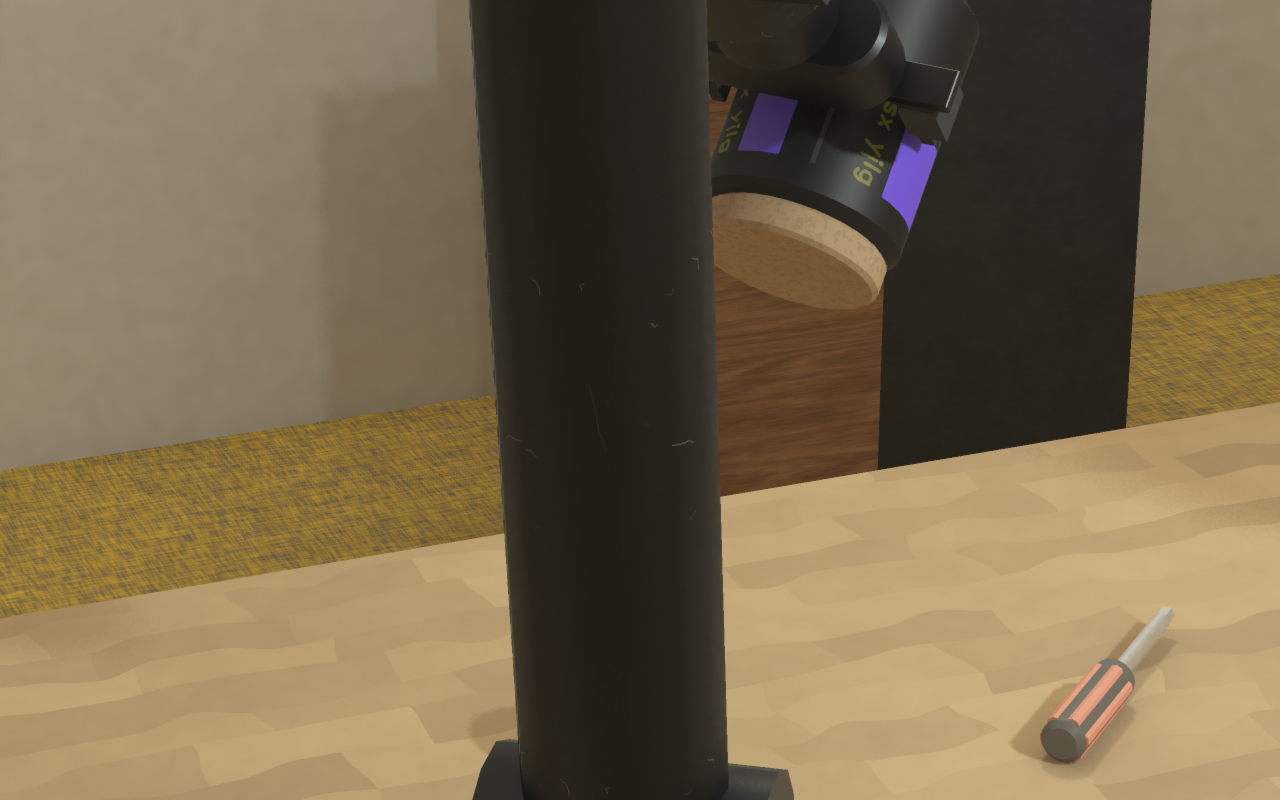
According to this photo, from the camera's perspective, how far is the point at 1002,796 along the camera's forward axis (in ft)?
5.643

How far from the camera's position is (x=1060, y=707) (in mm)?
1755

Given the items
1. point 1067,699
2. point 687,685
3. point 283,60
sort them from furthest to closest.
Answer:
point 283,60 → point 1067,699 → point 687,685

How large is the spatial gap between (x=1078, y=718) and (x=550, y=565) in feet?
2.059

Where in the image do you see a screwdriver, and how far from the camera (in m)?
[1098,697], 1.765 m

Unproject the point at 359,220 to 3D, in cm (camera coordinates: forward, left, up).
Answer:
(438.2, 33.0, 21.1)

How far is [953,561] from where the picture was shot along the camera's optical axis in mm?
1957

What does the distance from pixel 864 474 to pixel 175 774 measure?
0.490 m

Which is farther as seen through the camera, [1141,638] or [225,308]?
[225,308]

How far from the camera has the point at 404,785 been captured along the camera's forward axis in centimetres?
172.7

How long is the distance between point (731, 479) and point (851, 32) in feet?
6.601

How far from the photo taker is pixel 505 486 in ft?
3.845

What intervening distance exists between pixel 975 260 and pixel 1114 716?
2.152 meters

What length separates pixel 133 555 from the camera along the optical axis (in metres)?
4.103

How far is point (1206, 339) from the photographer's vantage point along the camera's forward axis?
4721mm

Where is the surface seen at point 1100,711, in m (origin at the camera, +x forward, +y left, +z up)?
(1.761, -0.218, -0.147)

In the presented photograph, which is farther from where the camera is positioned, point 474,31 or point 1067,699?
point 1067,699

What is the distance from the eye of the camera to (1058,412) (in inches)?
158.53
